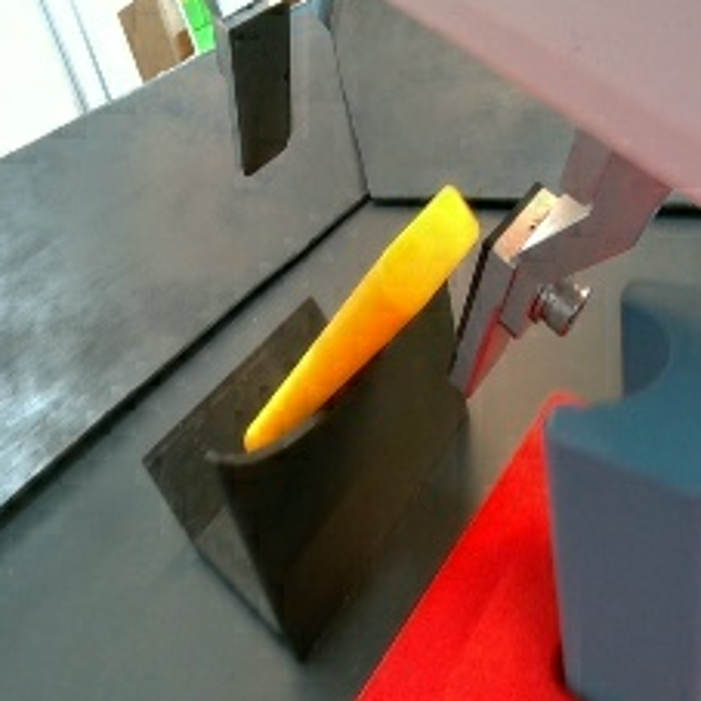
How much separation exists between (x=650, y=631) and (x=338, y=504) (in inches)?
4.57

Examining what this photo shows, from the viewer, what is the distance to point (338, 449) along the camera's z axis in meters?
0.178

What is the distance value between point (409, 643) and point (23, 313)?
0.345 meters

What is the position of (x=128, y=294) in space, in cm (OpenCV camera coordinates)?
(-17.5, -3.3, 37.0)

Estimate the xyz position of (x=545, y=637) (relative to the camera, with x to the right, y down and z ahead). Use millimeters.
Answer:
(43, 47, 109)

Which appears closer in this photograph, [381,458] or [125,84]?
[381,458]

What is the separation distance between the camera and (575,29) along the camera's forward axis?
63 mm

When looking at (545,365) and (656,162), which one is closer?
(656,162)

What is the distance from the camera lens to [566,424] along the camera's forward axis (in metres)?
0.077

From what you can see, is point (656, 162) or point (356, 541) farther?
point (356, 541)

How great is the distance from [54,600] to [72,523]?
0.046 metres

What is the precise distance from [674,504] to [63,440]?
1.142ft

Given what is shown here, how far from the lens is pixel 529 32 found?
0.066m

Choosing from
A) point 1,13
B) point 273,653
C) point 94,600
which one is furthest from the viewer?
point 1,13

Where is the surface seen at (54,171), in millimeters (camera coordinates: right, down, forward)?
(-248, -112, 386)

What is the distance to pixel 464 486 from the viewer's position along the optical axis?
0.212 m

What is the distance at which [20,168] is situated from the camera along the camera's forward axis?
378mm

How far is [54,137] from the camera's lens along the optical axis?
1.304 feet

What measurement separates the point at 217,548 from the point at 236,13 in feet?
0.549

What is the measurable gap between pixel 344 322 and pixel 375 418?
55mm

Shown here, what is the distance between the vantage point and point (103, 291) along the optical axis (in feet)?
1.194

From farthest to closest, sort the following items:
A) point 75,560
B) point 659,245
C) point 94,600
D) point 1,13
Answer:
point 1,13 > point 659,245 > point 75,560 > point 94,600

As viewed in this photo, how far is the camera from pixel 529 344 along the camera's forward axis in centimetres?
26.2
